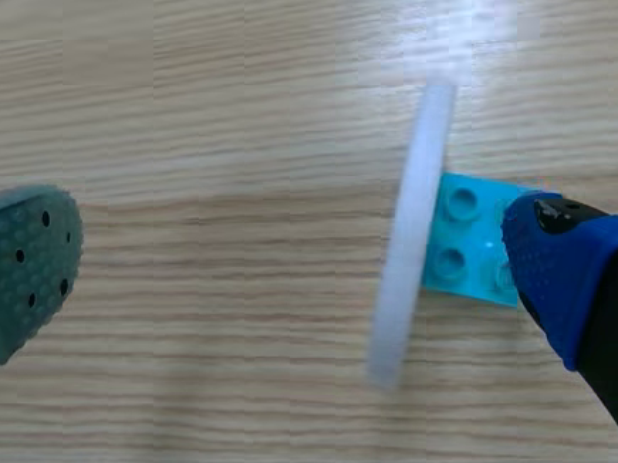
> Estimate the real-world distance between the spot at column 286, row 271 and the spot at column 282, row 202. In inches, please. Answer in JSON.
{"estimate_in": 0.9}
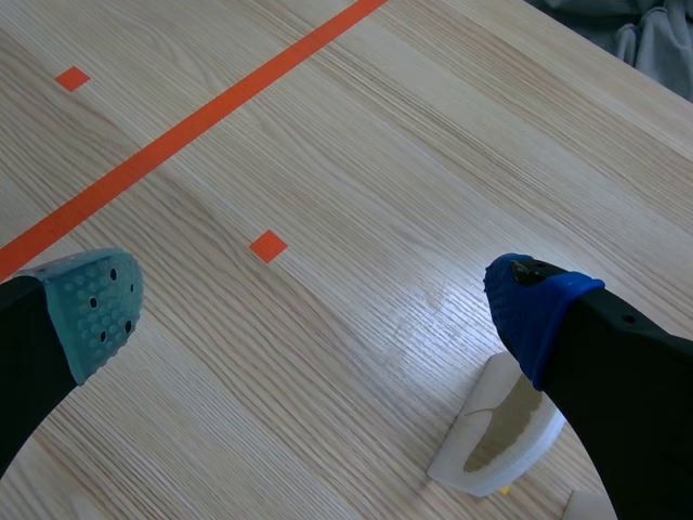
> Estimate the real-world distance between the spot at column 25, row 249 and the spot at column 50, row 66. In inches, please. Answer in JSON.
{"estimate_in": 6.6}
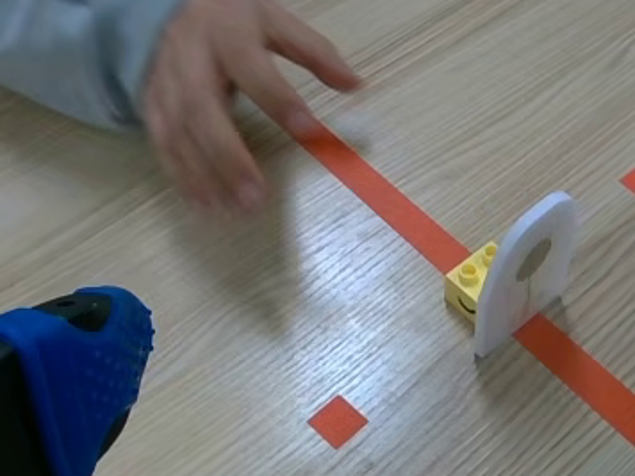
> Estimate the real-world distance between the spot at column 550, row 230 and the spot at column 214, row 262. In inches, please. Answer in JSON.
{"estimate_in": 6.9}
